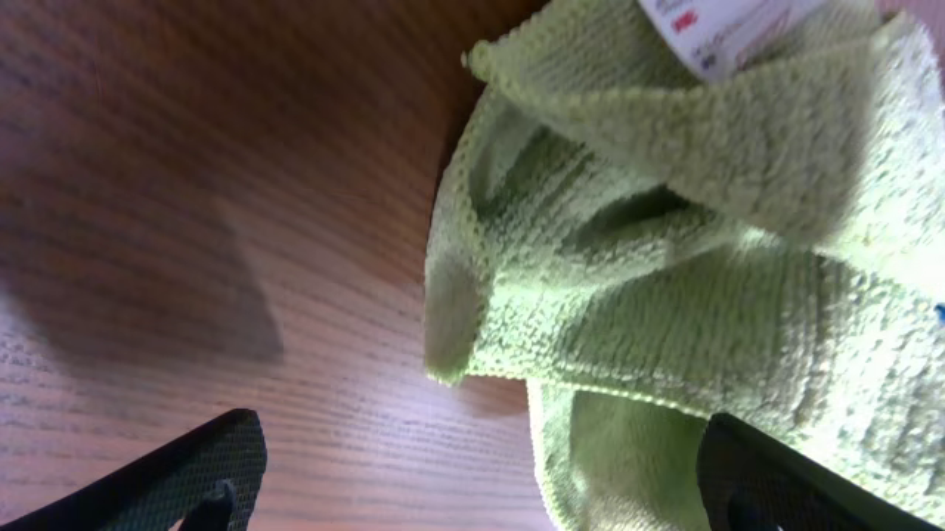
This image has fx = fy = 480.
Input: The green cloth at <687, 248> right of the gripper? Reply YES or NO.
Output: YES
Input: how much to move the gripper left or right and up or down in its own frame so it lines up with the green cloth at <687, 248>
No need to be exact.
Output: 5 cm right / 3 cm up
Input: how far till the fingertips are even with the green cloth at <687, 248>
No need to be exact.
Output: 3 cm
